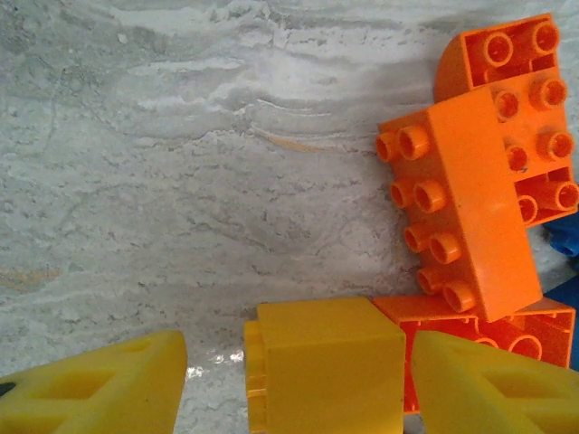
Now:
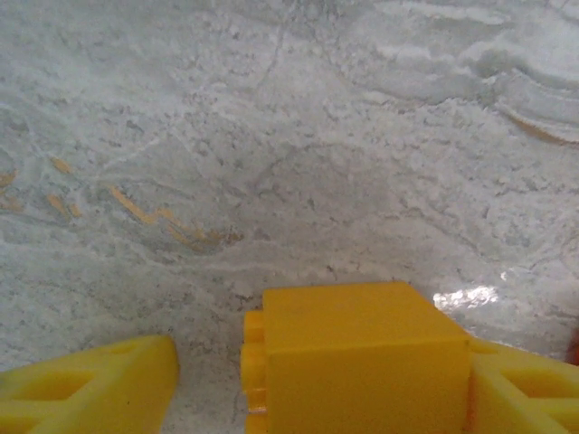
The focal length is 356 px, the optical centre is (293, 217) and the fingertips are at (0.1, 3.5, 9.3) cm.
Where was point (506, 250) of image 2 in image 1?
[290, 243]
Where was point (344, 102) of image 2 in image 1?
[120, 150]
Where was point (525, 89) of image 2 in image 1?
[272, 113]
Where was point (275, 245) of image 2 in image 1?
[89, 274]
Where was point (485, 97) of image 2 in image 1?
[239, 125]
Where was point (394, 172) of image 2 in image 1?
[177, 197]
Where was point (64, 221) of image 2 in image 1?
out of view
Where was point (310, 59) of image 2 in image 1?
[83, 121]
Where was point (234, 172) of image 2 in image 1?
[40, 221]
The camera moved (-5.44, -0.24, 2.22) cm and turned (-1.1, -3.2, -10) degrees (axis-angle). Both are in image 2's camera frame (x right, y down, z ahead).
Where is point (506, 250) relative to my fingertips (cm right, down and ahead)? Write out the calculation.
Same point in image 1: (290, 243)
Lens distortion: small
Corrected for the turn = (290, 243) rotated by (1.1, 3.2, 10) degrees = (306, 237)
Shift in x = 306 - 506 = -200 px
Pixels from centre = 306 - 293 = 13 px
Depth = (focal length · move right - pixels from centre · move ahead) / shift = (356 · (-5.44) - 13 · 2.22) / (-200) = (-1936.64 - 28.86) / (-200) = -1965.5 / (-200) = 9.8 cm
Right of the camera = (x - centre x) · depth / focal length = (506 - 293) · 9.8 / 356 = 5.9 cm
Down from the camera = (y - centre y) · depth / focal length = (250 - 217) · 9.8 / 356 = 0.9 cm
From the fingertips = (right, down, depth) - fingertips = (5.9, 0.9, 9.8) - (0.1, 3.5, 9.3) = (5.8, -2.6, 0.5) cm
Would closing now pinch that exact spot? no
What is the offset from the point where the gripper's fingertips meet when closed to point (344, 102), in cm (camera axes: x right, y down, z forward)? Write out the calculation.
Same point in image 1: (120, 150)
Lens distortion: small
Corrected for the turn = (120, 150) rotated by (1.1, 3.2, 10) degrees = (158, 118)
Shift in x = 158 - 344 = -186 px
Pixels from centre = 158 - 293 = -135 px
Depth = (focal length · move right - pixels from centre · move ahead) / shift = (356 · (-5.44) - (-135) · 2.22) / (-186) = (-1936.64 - (-299.7)) / (-186) = -1636.94 / (-186) = 8.8 cm
Right of the camera = (x - centre x) · depth / focal length = (344 - 293) · 8.8 / 356 = 1.3 cm
Down from the camera = (y - centre y) · depth / focal length = (102 - 217) · 8.8 / 356 = -2.8 cm
From the fingertips = (right, down, depth) - fingertips = (1.3, -2.8, 8.8) - (0.1, 3.5, 9.3) = (1.2, -6.3, -0.5) cm
Would closing now pinch that exact spot? no
